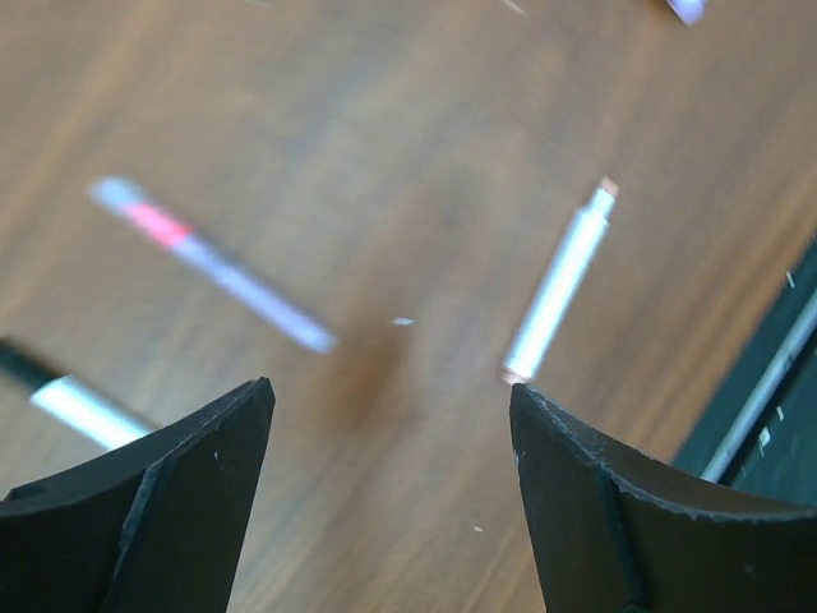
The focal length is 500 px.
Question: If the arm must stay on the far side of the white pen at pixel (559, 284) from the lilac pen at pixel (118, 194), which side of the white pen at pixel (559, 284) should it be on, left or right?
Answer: right

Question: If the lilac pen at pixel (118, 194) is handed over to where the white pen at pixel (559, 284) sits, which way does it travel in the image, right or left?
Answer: right

